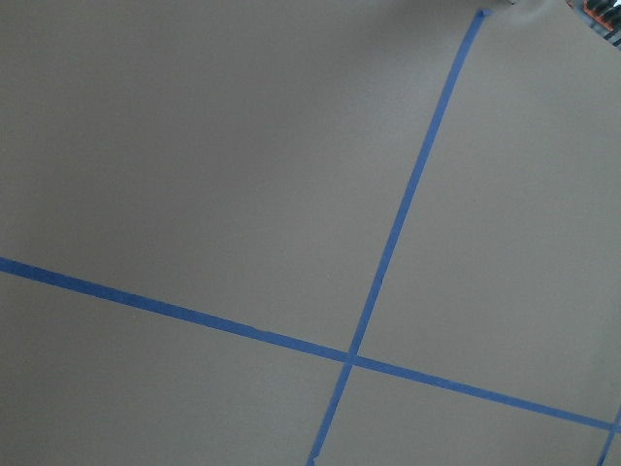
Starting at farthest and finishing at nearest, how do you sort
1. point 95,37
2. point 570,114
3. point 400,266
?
1. point 570,114
2. point 400,266
3. point 95,37

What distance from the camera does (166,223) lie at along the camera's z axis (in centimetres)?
35.9

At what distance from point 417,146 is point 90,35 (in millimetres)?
282

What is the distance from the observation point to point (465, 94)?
0.429 metres

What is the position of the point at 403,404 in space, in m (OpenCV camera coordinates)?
(0.093, 0.171, 0.456)

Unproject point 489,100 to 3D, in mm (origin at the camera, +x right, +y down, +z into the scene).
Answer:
(173, -131, 439)

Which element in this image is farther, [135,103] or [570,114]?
[570,114]

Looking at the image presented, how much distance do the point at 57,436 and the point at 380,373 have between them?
0.930ft

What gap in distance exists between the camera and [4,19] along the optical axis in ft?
1.005

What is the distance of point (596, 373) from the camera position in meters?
0.541

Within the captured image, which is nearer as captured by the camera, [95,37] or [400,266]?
[95,37]

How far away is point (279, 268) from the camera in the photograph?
0.395 m

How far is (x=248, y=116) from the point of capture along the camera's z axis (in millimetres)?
368

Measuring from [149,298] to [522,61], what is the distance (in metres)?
0.413

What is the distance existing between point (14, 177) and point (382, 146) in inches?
11.56

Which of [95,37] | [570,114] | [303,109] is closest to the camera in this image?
[95,37]

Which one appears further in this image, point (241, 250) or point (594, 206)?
point (594, 206)

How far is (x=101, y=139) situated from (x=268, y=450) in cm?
30.4

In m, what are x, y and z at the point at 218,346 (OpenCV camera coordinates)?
(-0.079, 0.095, 0.387)

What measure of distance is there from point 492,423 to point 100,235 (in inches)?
17.51

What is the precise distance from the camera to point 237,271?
0.383 meters

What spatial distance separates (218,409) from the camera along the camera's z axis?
1.294 ft

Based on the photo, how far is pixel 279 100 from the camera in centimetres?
37.4
